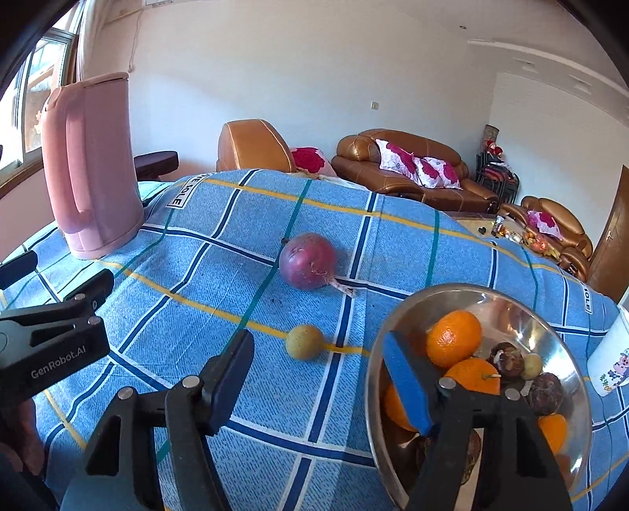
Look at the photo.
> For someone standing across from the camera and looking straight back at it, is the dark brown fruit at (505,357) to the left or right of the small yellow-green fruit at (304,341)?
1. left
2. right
1
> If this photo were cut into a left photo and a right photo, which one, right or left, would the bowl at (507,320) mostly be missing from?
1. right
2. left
2
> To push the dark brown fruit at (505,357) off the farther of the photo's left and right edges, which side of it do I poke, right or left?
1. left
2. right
2
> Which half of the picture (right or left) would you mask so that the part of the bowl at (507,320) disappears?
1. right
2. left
1
